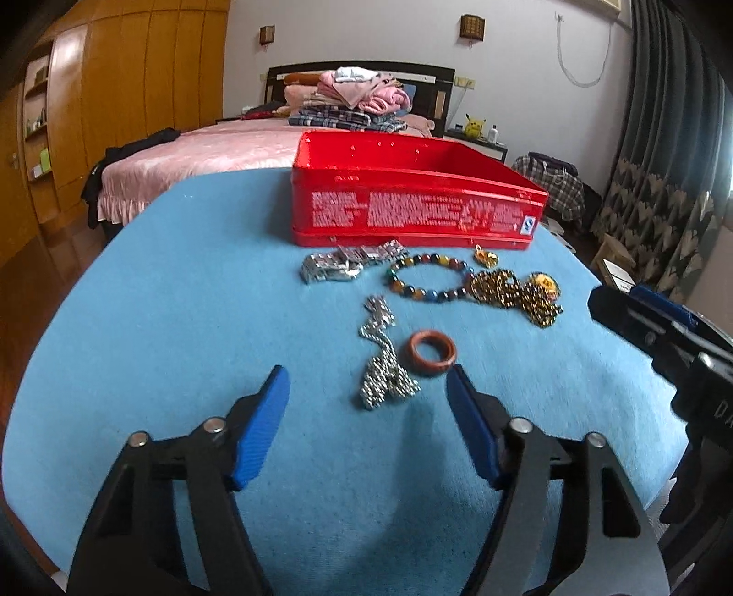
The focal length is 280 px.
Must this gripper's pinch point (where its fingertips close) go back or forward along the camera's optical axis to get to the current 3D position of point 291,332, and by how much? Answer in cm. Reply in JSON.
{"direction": "forward", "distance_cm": 2.5}

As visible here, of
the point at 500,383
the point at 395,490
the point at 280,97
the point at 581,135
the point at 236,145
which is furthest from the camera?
the point at 280,97

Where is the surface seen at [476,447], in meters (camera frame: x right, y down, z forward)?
(0.033, 0.045, 0.074)

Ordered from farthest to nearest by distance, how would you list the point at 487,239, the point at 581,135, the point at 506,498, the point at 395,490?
the point at 581,135
the point at 487,239
the point at 395,490
the point at 506,498

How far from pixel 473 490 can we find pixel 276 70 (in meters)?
3.403

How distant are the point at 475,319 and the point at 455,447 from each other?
0.091m

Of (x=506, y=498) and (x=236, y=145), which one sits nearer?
(x=506, y=498)

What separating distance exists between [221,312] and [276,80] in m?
3.226

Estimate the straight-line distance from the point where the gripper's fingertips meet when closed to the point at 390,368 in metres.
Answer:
0.013

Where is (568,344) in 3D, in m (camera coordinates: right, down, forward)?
(0.145, 0.031, 0.165)

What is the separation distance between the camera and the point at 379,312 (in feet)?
0.559

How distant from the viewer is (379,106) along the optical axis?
1135mm

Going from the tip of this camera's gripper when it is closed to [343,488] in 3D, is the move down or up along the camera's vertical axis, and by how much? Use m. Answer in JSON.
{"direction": "down", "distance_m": 0.040}

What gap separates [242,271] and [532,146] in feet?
8.129

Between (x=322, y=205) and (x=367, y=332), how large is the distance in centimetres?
10.5

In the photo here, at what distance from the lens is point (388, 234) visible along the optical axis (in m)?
0.228

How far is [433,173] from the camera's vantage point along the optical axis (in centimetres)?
19.8

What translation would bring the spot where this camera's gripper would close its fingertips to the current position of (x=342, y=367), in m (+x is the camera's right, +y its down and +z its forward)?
(-0.013, -0.001, 0.010)

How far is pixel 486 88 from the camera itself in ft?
5.425

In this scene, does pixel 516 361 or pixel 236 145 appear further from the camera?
pixel 236 145

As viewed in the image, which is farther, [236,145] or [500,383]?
[236,145]

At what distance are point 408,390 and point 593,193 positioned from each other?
2.452 metres

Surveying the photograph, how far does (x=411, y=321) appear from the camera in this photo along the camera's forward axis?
0.171 m

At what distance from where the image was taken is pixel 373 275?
0.204 metres

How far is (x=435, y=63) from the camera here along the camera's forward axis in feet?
5.471

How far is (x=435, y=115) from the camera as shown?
1.915 m

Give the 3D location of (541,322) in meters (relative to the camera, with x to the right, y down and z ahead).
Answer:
(0.125, 0.015, 0.177)
